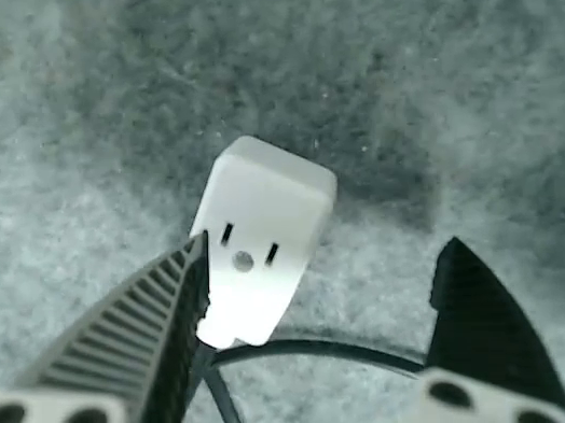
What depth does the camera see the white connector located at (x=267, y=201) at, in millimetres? Depth: 115 millimetres.
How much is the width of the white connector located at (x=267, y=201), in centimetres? Somewhere near 3.0 centimetres.
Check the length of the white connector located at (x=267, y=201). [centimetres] About 5.9 centimetres.
